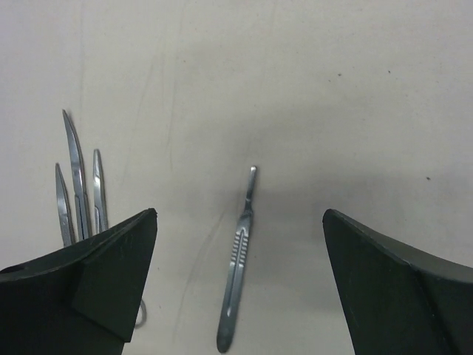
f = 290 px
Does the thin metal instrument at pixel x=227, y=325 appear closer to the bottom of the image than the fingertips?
Yes.
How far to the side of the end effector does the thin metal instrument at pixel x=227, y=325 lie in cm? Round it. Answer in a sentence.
It comes to 1cm to the left.
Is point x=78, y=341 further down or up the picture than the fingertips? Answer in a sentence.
Point x=78, y=341 is further down in the picture.
